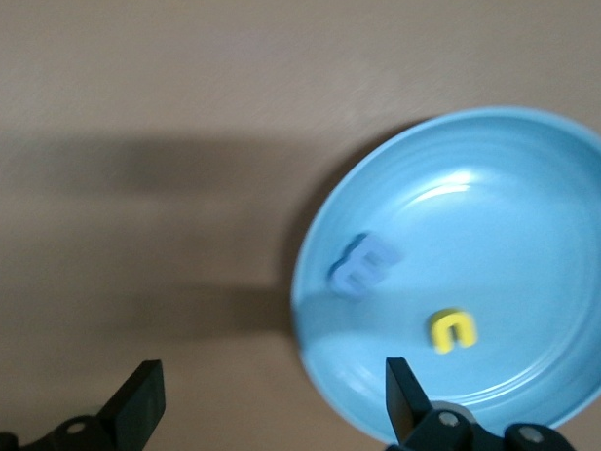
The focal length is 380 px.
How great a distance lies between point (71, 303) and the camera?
216 mm

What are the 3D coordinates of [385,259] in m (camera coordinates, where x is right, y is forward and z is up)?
(0.048, 0.212, -0.019)

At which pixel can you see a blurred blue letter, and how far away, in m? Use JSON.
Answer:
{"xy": [365, 265], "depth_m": 0.211}

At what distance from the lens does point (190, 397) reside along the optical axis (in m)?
0.233

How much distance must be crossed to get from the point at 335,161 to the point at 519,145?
0.097 metres

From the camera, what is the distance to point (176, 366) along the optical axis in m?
0.227

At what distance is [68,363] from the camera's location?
224 millimetres

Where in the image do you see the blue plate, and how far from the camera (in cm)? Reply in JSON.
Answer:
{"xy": [532, 244], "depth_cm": 21.6}

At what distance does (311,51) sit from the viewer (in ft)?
0.629

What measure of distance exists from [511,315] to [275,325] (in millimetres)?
142

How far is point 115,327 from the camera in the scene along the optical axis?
22.0 centimetres

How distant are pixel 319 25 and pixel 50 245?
0.187m

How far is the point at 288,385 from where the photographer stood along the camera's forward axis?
0.233 metres

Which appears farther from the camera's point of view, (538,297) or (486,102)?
(538,297)

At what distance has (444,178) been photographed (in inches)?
8.05

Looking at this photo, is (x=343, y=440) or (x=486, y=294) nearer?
(x=486, y=294)

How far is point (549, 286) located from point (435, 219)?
0.274ft

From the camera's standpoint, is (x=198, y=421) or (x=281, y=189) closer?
(x=281, y=189)

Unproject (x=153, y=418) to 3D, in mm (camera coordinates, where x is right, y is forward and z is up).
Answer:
(-54, 138, -71)
